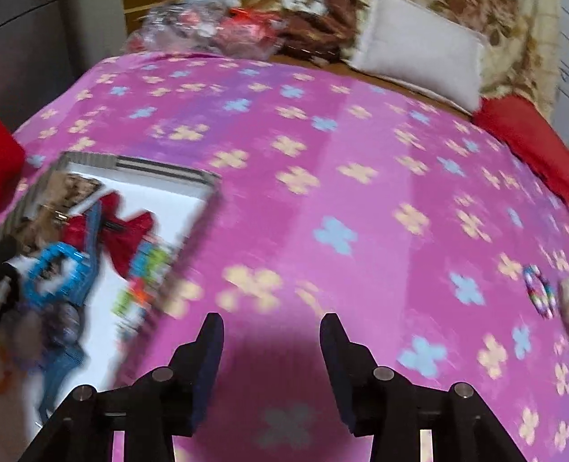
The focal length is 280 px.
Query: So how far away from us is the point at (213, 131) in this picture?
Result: Somewhere near 34.2 centimeters.
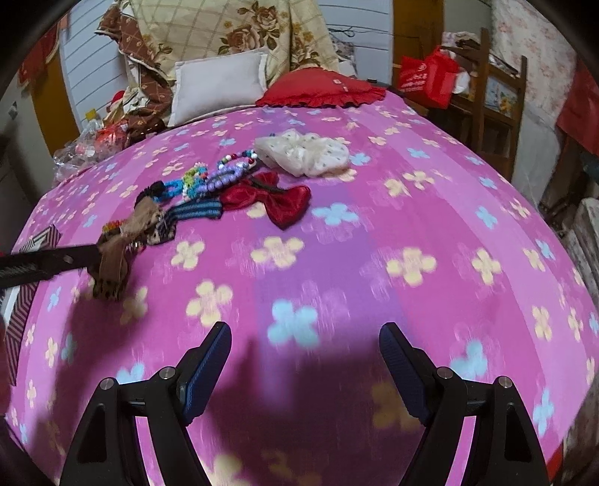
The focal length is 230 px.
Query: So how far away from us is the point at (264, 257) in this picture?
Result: Somewhere near 19.8 centimeters.
